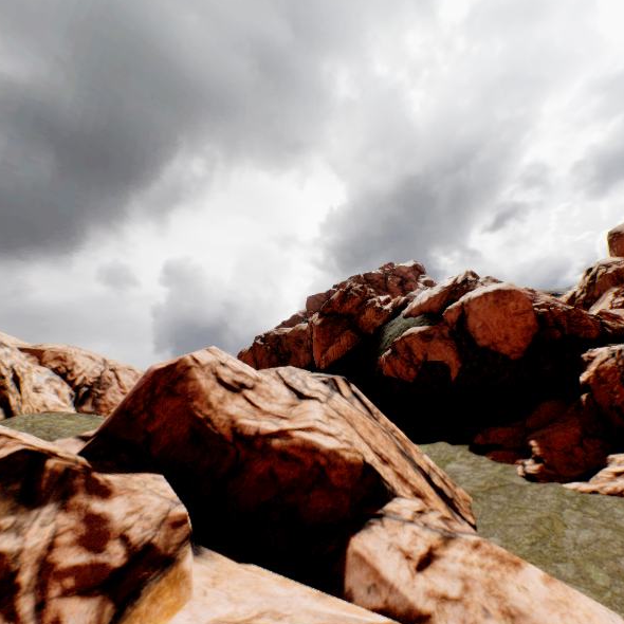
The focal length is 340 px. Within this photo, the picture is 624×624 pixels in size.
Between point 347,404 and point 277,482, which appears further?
point 347,404

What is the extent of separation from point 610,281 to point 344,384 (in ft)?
193

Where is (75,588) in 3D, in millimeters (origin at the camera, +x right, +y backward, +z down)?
(-3260, -4696, 3825)

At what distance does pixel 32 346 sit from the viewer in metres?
62.6

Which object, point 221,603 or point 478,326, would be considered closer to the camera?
point 221,603

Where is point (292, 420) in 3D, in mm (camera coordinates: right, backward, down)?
(-553, -9608, 3092)

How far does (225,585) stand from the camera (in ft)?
16.8

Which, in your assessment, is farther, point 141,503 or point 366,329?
point 366,329

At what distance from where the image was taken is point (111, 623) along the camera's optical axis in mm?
4369

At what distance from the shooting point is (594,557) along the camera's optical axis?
33.2 ft

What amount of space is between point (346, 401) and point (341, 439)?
3983mm

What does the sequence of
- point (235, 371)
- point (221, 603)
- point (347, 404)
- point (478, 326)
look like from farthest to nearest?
point (478, 326) → point (347, 404) → point (235, 371) → point (221, 603)

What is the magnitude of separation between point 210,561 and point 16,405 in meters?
50.6

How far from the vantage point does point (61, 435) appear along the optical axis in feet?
107

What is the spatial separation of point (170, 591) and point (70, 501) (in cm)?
253

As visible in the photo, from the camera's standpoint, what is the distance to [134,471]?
7154mm

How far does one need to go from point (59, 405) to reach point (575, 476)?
65966 millimetres

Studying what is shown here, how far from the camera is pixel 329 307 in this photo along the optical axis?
47653 mm

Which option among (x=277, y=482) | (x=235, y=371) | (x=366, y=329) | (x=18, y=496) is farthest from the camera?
(x=366, y=329)

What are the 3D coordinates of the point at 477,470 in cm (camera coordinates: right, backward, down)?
(832, -1706, 798)

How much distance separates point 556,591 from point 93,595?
761 cm

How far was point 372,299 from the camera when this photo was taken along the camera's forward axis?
43240mm

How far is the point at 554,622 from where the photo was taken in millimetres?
5583
